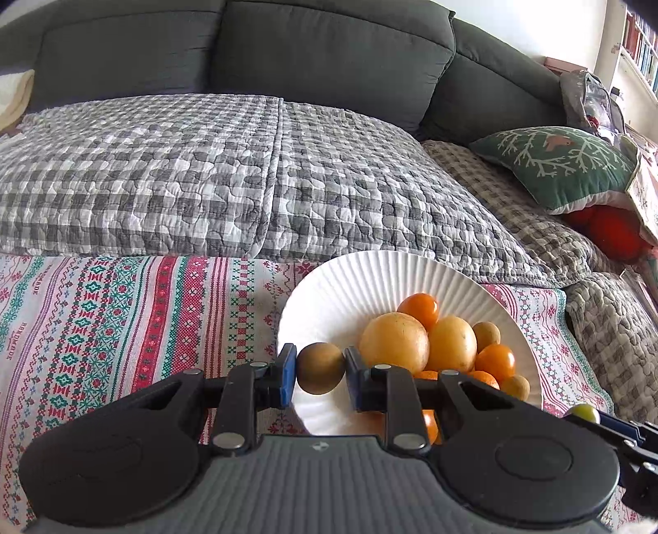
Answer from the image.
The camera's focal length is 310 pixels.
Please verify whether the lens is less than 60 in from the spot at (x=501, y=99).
yes

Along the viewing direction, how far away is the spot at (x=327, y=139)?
45.8 cm

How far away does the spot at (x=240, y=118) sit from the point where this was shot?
45.7 cm

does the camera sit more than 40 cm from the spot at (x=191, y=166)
no

